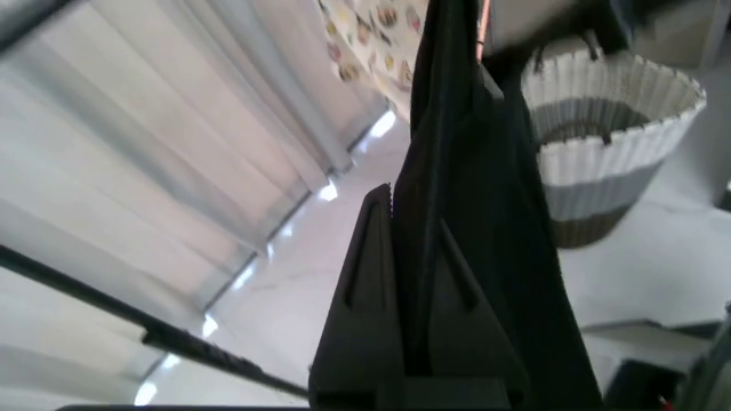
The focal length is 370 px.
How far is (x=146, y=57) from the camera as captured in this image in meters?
0.99

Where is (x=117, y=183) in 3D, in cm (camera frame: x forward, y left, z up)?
(106.8, 71.3, 6.8)

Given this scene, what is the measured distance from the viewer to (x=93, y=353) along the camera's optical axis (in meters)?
1.23

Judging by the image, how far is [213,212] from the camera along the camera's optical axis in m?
1.36

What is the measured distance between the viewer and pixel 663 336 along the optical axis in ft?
2.35

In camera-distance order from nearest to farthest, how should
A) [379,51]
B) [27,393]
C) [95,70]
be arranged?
[379,51] < [95,70] < [27,393]

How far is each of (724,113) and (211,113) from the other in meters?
1.59

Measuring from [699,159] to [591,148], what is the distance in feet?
1.89

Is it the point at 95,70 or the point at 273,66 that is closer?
the point at 95,70

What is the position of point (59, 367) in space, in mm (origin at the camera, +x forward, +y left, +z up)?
(1169, 964, -512)

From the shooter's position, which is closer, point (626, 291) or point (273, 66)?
point (626, 291)

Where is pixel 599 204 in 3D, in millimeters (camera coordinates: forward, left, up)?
(948, -609, 4)

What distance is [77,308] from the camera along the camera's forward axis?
1.14 m

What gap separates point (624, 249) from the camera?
40.57 inches

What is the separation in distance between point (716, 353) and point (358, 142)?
151.7 cm

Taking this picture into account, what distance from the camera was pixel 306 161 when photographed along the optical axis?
1.56 m

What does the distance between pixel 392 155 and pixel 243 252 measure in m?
0.76

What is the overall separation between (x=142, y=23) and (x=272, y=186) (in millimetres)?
724

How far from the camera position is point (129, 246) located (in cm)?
118.1

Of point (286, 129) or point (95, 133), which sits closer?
point (95, 133)

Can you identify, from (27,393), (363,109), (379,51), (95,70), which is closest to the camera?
(379,51)

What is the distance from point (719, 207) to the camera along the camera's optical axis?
98.7 cm

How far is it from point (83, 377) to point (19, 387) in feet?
0.54
